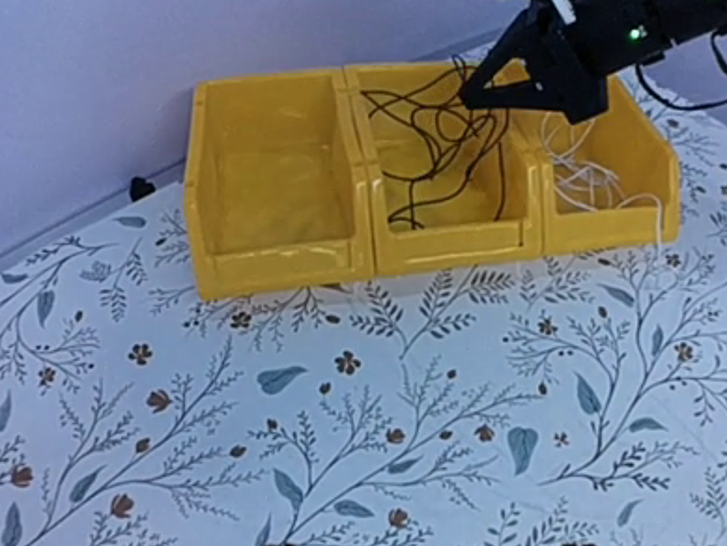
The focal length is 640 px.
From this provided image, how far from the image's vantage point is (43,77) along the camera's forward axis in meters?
0.423

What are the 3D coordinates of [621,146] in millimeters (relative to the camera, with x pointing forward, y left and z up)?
(497, -215, 106)

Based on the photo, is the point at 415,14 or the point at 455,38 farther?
the point at 455,38

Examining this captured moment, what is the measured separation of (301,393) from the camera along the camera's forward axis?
402 millimetres

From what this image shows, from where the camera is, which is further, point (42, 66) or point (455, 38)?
point (455, 38)

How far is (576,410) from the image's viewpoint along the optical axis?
0.394 metres

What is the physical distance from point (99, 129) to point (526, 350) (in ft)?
1.232

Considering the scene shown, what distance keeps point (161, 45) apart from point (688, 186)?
0.482 m

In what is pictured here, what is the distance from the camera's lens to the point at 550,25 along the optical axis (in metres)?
0.362

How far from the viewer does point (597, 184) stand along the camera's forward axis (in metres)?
0.511

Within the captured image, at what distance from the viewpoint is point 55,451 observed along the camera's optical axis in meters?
0.370

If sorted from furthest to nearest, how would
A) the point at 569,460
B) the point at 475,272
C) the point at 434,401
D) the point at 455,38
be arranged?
the point at 455,38
the point at 475,272
the point at 434,401
the point at 569,460

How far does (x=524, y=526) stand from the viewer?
1.134ft

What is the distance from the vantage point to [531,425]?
0.388 meters

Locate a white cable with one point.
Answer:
(584, 176)

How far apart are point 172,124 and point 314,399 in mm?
283

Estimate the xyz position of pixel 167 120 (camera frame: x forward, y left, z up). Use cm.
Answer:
(52.7, 17.2, 13.0)

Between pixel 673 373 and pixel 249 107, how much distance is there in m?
0.386
